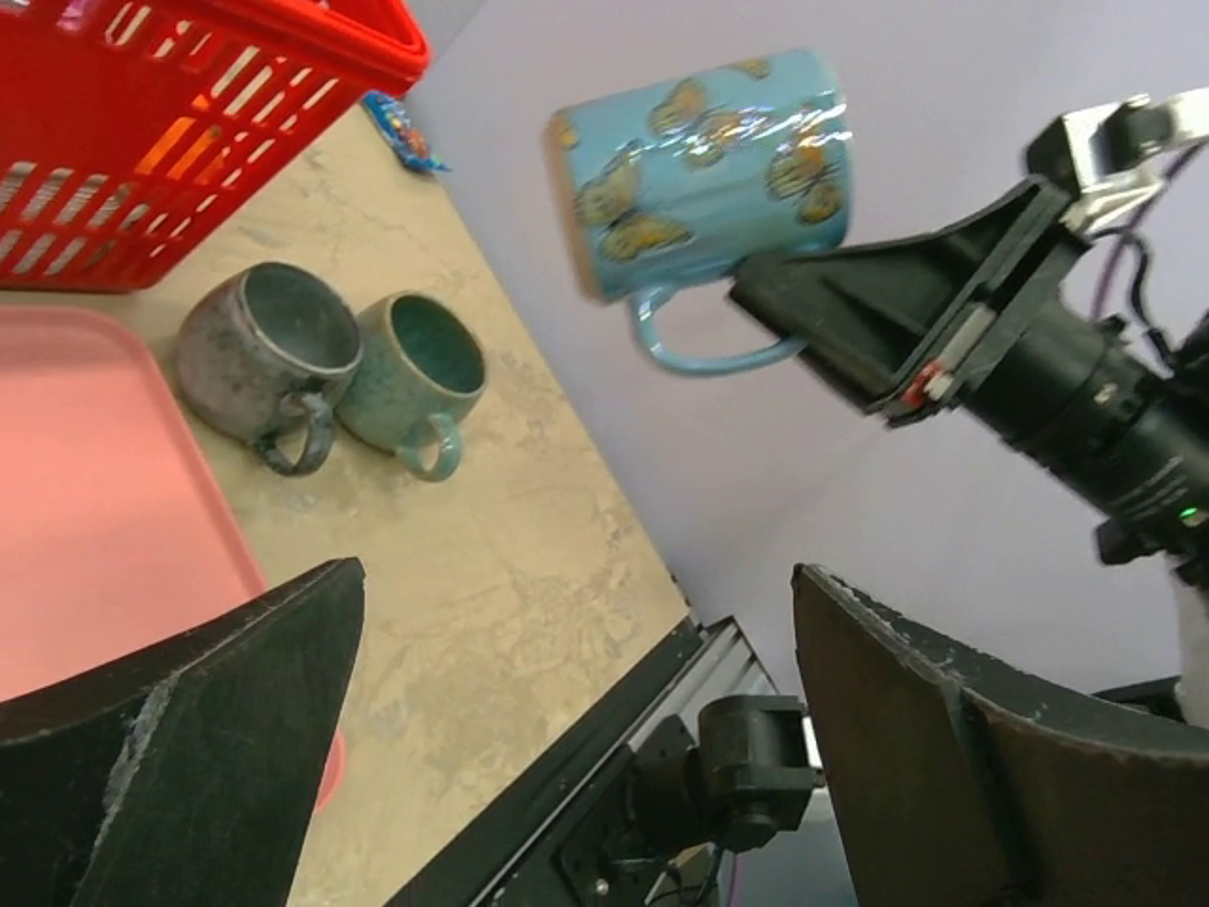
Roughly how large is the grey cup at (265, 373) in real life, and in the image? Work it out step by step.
Actual span ≈ 11.1 cm
Edges: (224, 434), (327, 285)
Span in the image = √((327 - 224)² + (434 - 285)²) = 181 px
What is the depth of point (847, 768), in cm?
11.5
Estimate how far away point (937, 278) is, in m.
0.292
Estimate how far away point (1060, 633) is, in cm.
66.2
